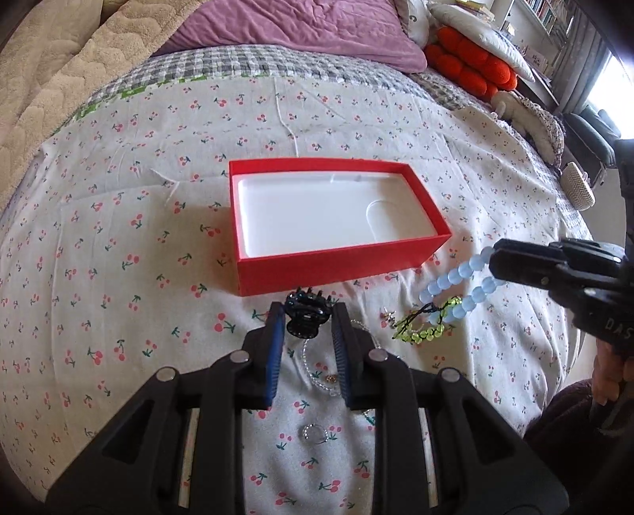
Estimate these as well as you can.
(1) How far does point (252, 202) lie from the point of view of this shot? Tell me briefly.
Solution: Somewhere near 0.185 m.
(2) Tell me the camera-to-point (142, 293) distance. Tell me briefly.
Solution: Around 0.158 m.
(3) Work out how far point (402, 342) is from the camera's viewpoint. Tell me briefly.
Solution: 0.190 m, roughly.
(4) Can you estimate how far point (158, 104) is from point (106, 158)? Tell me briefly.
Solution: It comes to 0.106 m.
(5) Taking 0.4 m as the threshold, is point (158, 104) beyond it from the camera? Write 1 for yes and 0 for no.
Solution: 0
